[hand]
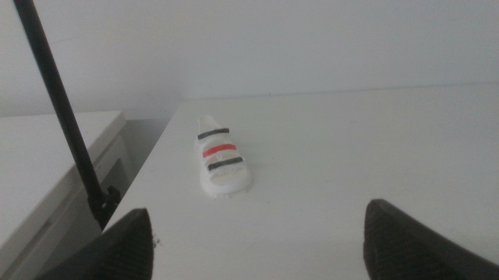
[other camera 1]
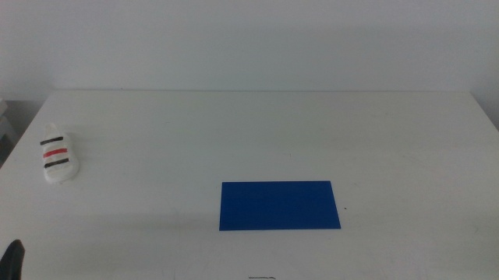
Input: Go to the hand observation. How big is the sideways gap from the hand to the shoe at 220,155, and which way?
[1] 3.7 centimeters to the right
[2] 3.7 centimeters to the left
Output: 2
